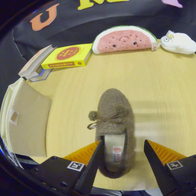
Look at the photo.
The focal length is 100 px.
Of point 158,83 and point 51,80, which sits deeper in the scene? Point 51,80.
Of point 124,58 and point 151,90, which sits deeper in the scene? Point 124,58.
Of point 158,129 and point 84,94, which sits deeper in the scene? Point 84,94.
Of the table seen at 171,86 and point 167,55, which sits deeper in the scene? Point 167,55.
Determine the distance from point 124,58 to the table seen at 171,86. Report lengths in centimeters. Around 24.6 cm.
